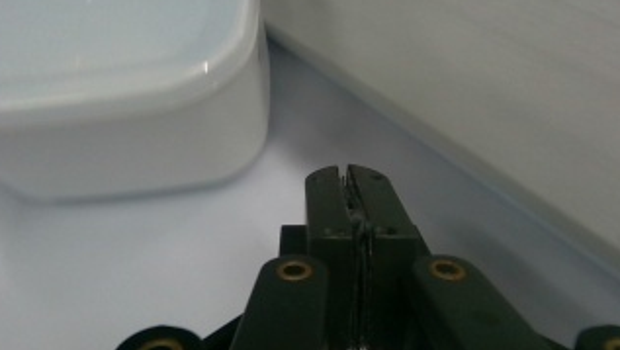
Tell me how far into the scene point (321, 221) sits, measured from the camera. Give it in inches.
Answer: 3.3 inches or so.
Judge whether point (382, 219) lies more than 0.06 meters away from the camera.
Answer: Yes
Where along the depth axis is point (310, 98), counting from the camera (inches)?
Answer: The camera is 8.0 inches from point (310, 98).
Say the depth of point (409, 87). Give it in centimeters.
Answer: Close to 18.1 centimeters.
